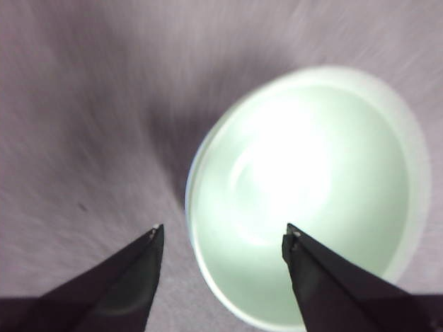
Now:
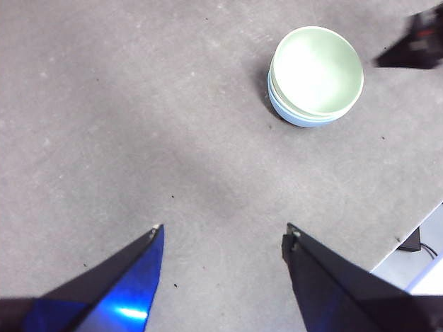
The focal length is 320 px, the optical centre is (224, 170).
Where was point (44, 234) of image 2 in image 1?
out of view
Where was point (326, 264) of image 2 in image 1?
on the gripper
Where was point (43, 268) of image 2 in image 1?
out of view
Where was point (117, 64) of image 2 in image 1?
out of view
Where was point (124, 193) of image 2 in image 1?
out of view
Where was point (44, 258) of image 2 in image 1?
out of view
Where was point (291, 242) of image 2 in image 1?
on the gripper
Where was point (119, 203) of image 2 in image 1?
out of view
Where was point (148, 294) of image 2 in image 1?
on the gripper
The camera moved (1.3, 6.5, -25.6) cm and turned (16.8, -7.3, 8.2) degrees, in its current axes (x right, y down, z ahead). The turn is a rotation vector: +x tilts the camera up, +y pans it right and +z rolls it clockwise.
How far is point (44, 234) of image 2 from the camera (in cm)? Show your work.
In image 1: out of view, so can't triangulate
Depth ≈ 44.6 cm
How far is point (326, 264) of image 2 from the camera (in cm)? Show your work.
In image 1: it moves with the camera, so can't triangulate
Depth ≈ 9.5 cm
